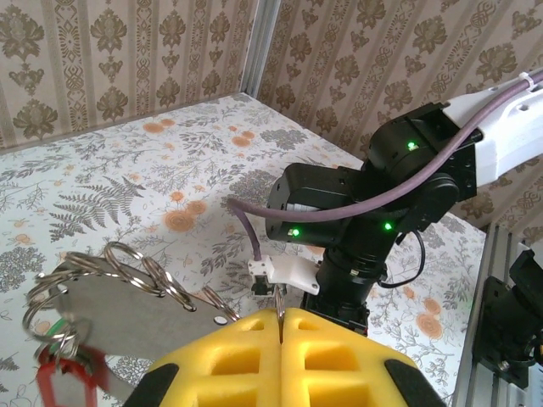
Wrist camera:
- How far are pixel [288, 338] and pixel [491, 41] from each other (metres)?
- I'd say 0.775 m.
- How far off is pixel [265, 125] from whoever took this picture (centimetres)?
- Pixel [265, 125] sits about 81.5 cm away.
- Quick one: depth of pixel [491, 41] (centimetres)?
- About 63.0 cm.
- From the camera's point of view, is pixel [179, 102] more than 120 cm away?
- no
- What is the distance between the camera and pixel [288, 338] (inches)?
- Around 2.9 in.
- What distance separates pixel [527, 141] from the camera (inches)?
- 9.6 in from the camera.
